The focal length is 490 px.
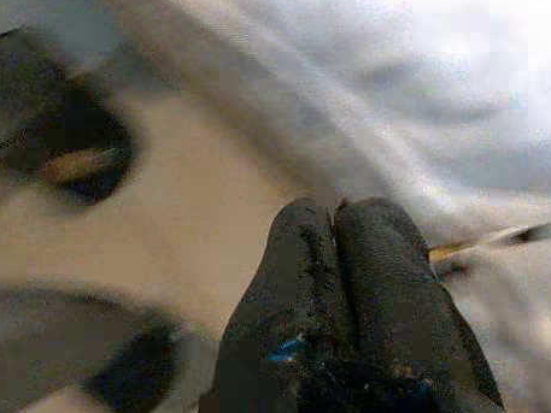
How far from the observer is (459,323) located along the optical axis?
0.217 ft

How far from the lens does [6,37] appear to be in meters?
0.861

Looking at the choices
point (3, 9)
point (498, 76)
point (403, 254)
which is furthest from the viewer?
point (3, 9)

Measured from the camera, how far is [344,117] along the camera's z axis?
21.6 centimetres

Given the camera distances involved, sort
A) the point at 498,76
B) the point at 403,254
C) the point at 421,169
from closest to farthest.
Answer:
the point at 403,254, the point at 498,76, the point at 421,169

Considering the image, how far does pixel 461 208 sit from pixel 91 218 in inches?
32.82

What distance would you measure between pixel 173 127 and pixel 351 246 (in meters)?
0.853

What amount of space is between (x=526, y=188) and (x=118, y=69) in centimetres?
90.5

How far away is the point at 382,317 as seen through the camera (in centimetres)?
6.5

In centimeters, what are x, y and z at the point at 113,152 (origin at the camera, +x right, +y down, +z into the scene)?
(-29.2, -9.8, 88.9)

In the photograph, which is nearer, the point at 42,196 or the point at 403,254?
the point at 403,254

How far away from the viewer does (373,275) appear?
70mm

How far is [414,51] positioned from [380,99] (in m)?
0.028

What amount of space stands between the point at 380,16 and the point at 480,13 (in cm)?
3.7

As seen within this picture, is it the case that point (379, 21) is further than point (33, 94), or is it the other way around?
point (33, 94)

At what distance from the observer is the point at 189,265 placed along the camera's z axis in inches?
32.63

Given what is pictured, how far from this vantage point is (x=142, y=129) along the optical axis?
3.000 ft

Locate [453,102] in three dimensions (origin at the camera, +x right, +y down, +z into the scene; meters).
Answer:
(0.056, -0.033, 0.152)

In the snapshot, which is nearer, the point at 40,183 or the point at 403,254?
the point at 403,254

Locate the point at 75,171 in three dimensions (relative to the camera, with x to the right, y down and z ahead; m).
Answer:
(-0.357, -0.063, 0.884)

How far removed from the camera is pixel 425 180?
0.180m

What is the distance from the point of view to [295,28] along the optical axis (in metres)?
0.208
